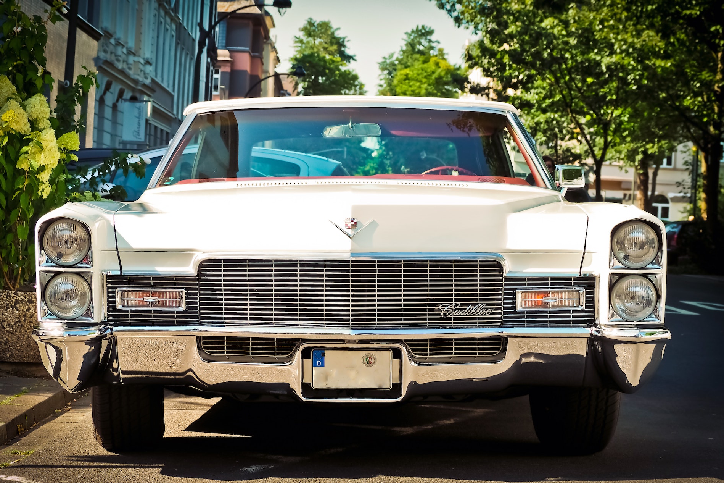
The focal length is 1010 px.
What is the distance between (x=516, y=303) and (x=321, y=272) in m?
0.82

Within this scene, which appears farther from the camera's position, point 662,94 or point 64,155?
point 662,94

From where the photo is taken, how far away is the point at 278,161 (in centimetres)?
539

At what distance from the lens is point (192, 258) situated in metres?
4.18

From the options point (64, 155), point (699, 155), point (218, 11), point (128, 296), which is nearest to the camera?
point (128, 296)

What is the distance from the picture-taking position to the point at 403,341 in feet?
13.5

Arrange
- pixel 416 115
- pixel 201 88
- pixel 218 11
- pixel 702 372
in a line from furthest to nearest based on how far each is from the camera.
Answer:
pixel 218 11 → pixel 201 88 → pixel 702 372 → pixel 416 115

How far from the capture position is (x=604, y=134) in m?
31.9

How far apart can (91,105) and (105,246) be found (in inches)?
957

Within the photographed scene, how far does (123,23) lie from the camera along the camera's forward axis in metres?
31.1

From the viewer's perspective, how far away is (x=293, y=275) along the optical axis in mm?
4156

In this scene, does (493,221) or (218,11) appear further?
(218,11)

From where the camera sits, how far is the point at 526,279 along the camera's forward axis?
166 inches

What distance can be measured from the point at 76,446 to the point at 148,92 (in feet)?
106

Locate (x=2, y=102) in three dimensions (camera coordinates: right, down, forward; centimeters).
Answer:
(-237, -92, 667)

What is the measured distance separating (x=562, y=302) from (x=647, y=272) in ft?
1.22

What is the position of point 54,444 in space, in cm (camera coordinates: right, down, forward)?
(-153, 101, 502)

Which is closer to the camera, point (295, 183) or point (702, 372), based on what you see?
point (295, 183)

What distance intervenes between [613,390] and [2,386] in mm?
3680

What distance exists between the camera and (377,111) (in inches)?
218

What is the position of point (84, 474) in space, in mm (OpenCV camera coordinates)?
(-1200, 1009, 4377)

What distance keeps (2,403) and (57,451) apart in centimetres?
93

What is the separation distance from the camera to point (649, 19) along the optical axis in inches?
989
